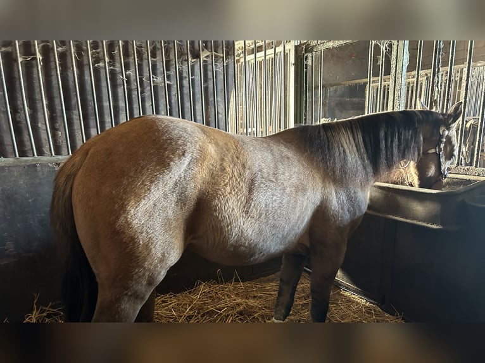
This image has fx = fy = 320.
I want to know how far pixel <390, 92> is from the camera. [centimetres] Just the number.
191.3
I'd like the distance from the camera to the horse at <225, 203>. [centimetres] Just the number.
159.4
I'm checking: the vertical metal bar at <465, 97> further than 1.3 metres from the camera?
Yes.
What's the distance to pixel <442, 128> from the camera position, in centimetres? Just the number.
184.7
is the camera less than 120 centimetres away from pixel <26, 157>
No.
